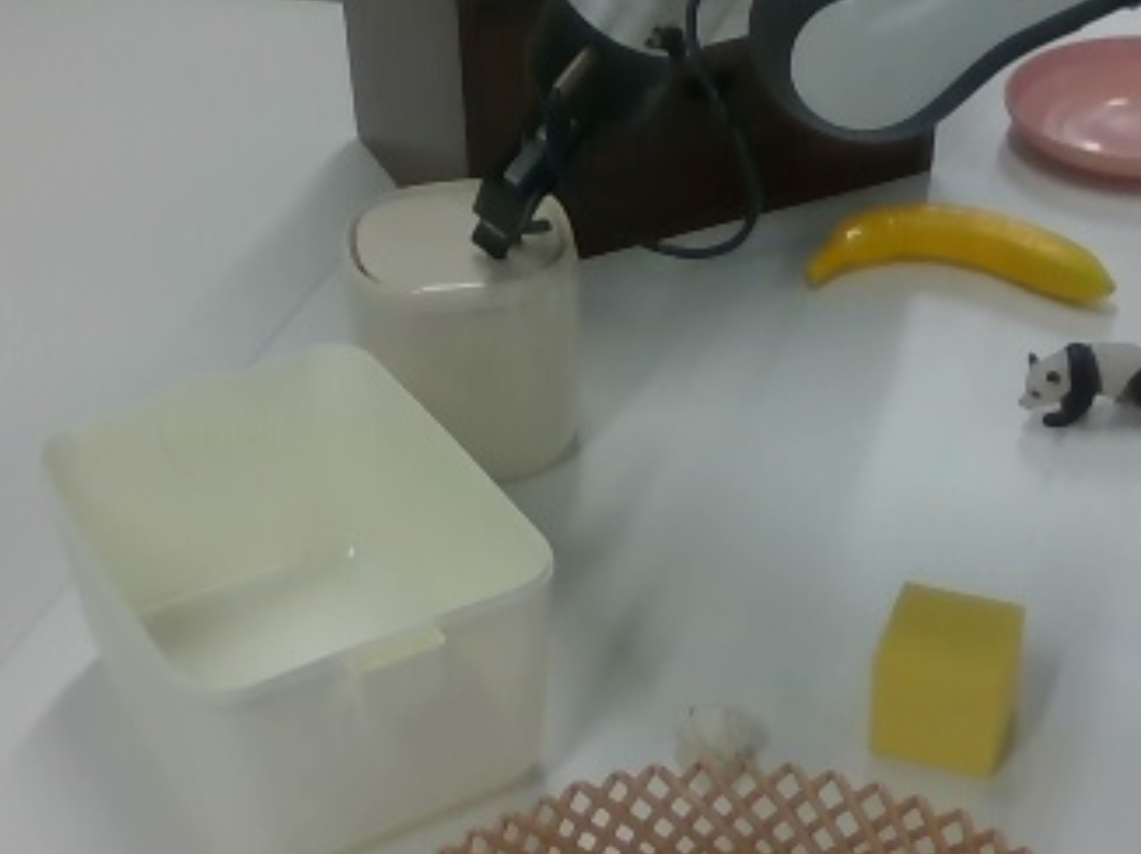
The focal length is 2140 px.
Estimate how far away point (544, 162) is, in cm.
110.3
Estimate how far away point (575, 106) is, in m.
1.068
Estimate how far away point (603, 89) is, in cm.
105.7
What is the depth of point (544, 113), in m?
1.078
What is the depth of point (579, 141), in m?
1.102
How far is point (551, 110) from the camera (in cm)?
107.5
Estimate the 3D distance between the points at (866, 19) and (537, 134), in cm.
23.6
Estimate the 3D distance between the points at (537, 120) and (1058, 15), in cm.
28.7
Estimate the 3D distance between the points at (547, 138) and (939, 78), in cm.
24.1
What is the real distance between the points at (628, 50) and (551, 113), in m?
0.054
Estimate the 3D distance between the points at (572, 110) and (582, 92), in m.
0.012
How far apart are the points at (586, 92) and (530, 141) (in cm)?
4.2
